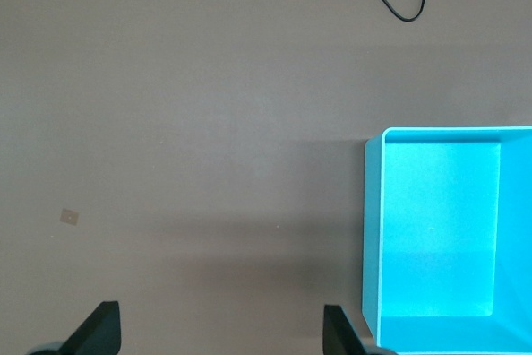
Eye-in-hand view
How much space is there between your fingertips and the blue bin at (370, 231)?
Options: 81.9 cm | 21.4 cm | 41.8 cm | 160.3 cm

41.8 cm

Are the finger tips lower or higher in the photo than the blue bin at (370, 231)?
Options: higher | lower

lower

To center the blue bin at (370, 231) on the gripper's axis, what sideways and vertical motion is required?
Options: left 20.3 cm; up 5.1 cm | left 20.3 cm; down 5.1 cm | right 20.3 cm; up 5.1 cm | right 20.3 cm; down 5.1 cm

right 20.3 cm; down 5.1 cm

